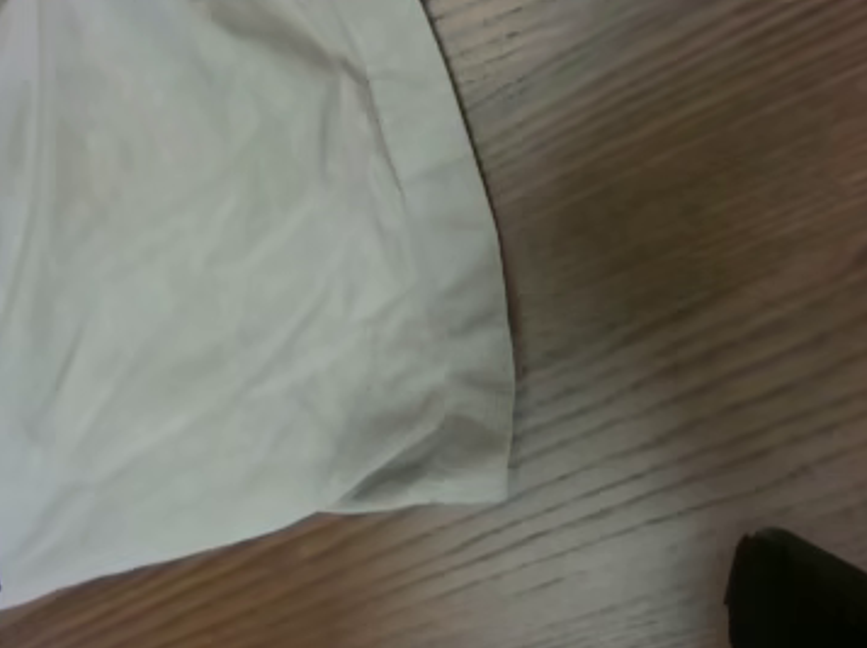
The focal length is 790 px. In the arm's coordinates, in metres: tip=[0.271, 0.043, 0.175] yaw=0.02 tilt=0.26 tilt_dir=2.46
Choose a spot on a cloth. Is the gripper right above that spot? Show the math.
Cloth: pixel (44, 263)
Where the gripper would land: (468, 246)
Gap right in the picture ≈ -0.165 m
Gap up in the picture ≈ -0.017 m
Picture right, in the arm's axes = (cos(yaw), sin(yaw)) = (cos(0.02), sin(0.02)) = (1.000, 0.020)
Picture up, in the arm's axes = (-sin(yaw), cos(yaw)) = (-0.020, 1.000)
Move = gap right × picture right + gap up × picture up = -0.165 × (1.000, 0.020) + (-0.017) × (-0.020, 1.000) = (-0.165, -0.020) m
Target = tip + move = (0.271, 0.043) + (-0.165, -0.020) = (0.106, 0.023) m
Distance to move = √((-0.165)² + (-0.020)²) = 0.166 m
Lined up (within 0.02 m)? 0.166 ≥ 0.02, so no
